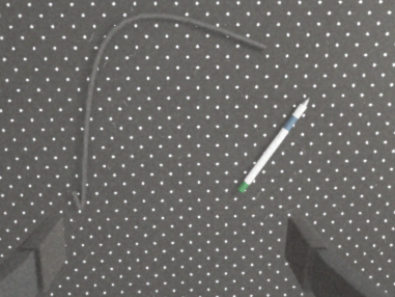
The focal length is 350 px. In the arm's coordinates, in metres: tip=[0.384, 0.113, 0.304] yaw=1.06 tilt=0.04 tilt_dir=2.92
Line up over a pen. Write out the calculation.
Pen: at (273, 145)
Going straight down, the gripper lands at: (180, 127)
Error right in the picture ≈ 0.115 m
Error up in the picture ≈ -0.021 m
Picture right, in the arm's axes = (cos(yaw), sin(yaw)) = (cos(1.06), sin(1.06)) = (0.489, 0.872)
Picture up, in the arm's axes = (-sin(yaw), cos(yaw)) = (-0.872, 0.489)
Move = error right × picture right + error up × picture up = 0.115 × (0.489, 0.872) + (-0.021) × (-0.872, 0.489) = (0.075, 0.090) m
New position = tip + move = (0.384, 0.113) + (0.075, 0.090) = (0.459, 0.203) m
Length of the move = √(0.075² + 0.090²) = 0.117 m
Already lined up (within 0.02 m)? 0.117 ≥ 0.02, so no
